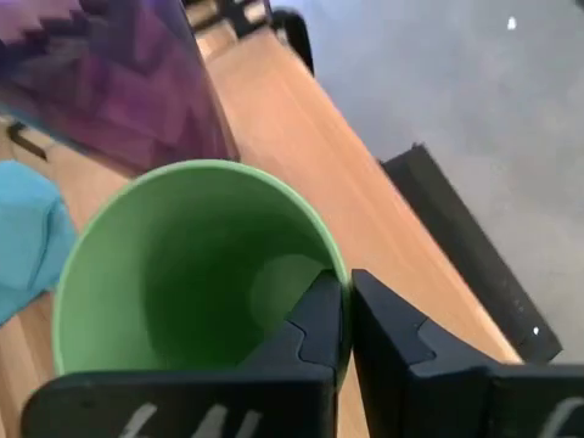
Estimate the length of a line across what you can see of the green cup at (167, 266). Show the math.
Physical span ≈ 7.0 cm
Endpoints: (65, 269), (342, 261)
Span in pixels = sqrt((342 - 65)^2 + (269 - 261)^2) = 277 px
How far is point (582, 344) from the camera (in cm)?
112.1
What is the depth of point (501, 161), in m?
1.327
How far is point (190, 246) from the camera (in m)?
0.138
